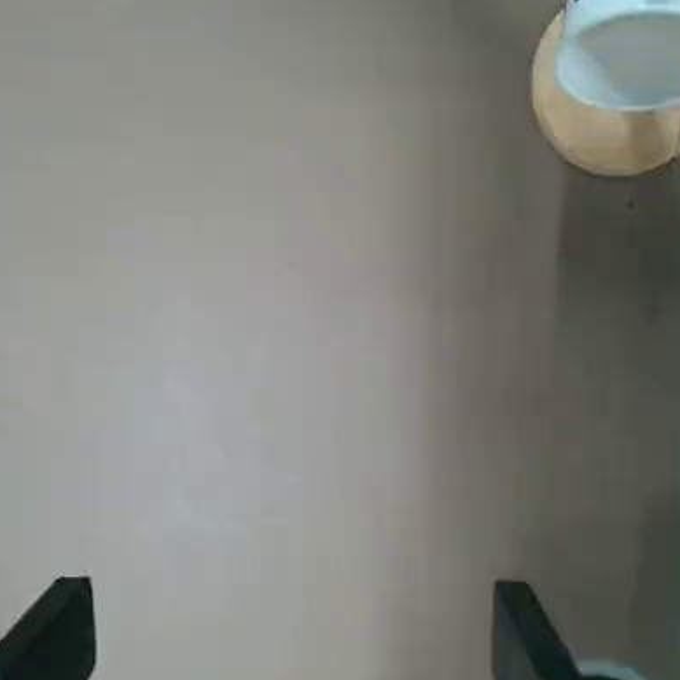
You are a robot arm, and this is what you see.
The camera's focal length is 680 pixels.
How far is the white mug in front of your fingers, counting only the direction they point?
Answer: 0.244 m.
How much up or down, in tool terms, separates the jaws' aim from the white mug?
Answer: Up: 0.205 m.
